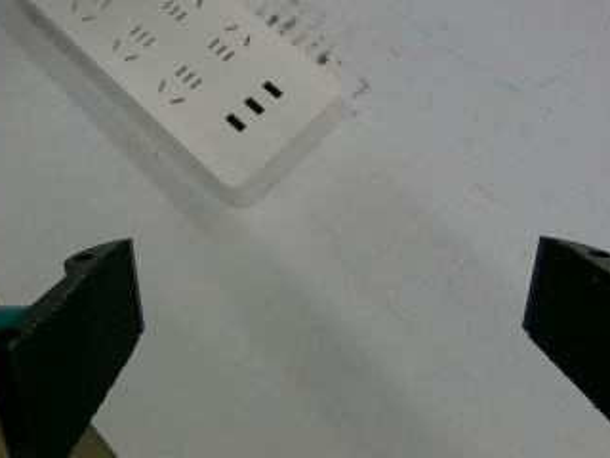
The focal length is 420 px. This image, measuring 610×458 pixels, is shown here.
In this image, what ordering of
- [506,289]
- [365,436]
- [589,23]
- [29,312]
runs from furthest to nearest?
[589,23]
[506,289]
[365,436]
[29,312]

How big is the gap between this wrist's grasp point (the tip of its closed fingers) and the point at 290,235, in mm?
121

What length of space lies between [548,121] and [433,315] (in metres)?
0.139

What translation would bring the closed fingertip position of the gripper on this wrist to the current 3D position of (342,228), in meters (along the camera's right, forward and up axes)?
(0.017, 0.122, 0.007)

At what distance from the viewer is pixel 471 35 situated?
0.888ft

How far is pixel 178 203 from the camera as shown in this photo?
23.8 cm

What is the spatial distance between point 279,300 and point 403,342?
6.8 centimetres

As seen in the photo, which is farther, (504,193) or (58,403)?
(504,193)

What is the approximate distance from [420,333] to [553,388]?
0.230ft

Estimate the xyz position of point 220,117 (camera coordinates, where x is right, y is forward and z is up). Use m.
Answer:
(-0.046, 0.222, 0.060)

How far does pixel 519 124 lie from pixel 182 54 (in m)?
0.203

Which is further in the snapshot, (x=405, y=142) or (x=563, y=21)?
(x=563, y=21)

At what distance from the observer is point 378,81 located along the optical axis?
0.856ft

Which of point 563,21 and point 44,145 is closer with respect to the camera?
point 44,145

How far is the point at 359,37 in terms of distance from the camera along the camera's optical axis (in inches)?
10.66

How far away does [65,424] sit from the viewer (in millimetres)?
67

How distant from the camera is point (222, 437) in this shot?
204 millimetres

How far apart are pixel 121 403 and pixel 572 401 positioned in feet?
0.746

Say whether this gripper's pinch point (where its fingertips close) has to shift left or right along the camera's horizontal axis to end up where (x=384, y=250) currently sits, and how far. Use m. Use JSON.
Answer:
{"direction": "right", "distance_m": 0.039}

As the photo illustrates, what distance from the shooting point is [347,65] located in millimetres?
264

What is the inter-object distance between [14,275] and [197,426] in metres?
0.134

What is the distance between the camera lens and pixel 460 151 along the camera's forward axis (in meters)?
0.247

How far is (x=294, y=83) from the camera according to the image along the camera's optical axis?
0.228 m

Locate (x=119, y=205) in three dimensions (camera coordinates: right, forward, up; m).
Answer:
(-0.109, 0.238, 0.014)

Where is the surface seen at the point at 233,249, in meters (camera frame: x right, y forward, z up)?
(-0.040, 0.231, -0.011)

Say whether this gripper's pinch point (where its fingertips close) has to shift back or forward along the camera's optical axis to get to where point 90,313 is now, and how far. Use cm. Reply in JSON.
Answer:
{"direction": "back", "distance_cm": 3.7}

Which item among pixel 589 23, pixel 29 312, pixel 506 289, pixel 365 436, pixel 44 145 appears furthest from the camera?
pixel 589 23
